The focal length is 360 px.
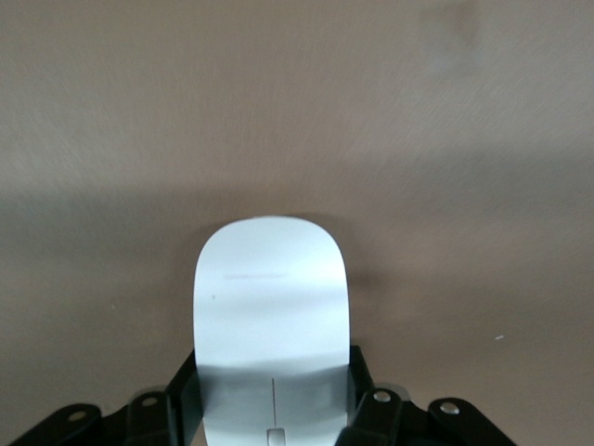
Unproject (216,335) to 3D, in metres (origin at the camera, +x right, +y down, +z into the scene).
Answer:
(-0.032, 0.042, 0.138)

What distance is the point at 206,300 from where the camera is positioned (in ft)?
0.451

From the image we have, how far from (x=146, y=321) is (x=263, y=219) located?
0.238ft

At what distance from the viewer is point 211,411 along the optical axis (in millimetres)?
141

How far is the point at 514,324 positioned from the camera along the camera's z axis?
16.8 centimetres

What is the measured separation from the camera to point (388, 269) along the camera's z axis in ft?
0.527

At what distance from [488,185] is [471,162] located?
1.3 centimetres

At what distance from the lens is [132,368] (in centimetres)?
16.4

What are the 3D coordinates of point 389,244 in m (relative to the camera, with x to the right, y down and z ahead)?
(0.039, 0.008, 0.159)

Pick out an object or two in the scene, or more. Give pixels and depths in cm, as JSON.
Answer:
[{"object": "white oval mouse", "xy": [269, 298], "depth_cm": 13.9}]

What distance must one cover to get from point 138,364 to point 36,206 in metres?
0.082

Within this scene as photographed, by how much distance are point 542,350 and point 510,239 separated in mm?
59

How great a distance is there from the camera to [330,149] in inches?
5.90

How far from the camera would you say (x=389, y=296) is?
0.535 ft

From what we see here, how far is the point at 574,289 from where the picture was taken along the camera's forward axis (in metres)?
0.166
